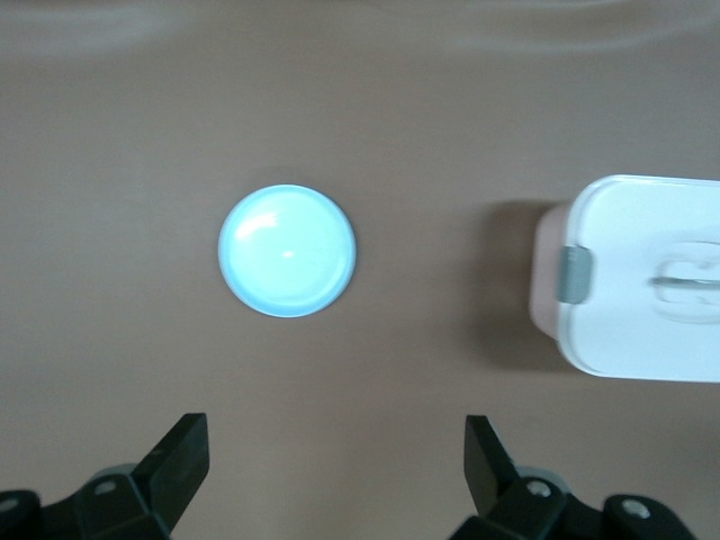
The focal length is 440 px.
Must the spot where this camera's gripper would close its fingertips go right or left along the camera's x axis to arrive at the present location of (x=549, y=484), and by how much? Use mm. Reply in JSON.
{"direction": "right", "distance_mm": 56}

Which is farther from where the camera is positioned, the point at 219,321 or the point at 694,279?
the point at 219,321

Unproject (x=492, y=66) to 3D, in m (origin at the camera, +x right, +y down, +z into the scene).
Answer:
(0.185, -0.299, 0.623)

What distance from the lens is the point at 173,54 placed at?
59.4cm

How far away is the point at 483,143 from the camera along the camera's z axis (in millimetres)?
632

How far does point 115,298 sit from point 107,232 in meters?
0.094

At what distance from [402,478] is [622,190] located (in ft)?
1.655

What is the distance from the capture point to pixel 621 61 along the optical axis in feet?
2.080

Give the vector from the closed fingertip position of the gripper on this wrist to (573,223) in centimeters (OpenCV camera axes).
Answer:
(25.1, -12.1, 33.3)

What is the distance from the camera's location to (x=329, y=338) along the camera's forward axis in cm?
64.2

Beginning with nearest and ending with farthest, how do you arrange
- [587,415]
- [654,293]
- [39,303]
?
1. [654,293]
2. [39,303]
3. [587,415]

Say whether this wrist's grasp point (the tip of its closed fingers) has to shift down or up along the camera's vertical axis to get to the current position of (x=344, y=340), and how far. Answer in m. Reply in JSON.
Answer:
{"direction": "down", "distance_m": 0.034}

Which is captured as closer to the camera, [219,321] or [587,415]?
[219,321]

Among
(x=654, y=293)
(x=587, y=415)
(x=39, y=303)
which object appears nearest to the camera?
(x=654, y=293)

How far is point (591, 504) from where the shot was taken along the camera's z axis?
0.693 meters

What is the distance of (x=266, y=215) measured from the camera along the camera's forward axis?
2.021 feet

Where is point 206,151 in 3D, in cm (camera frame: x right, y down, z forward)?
(-22.0, -17.3, 60.8)

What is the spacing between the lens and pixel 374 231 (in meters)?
0.633

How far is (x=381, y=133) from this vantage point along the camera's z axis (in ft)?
2.039

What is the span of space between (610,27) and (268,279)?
0.616m

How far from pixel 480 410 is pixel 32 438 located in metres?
0.663

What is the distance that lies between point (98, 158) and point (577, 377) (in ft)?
2.538

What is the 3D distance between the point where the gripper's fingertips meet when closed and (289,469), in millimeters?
553

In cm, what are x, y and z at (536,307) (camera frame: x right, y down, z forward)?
(24.5, 4.7, 61.9)

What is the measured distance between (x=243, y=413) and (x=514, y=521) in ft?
2.003

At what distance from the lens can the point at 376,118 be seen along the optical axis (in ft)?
2.031

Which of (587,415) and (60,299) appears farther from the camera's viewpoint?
(587,415)
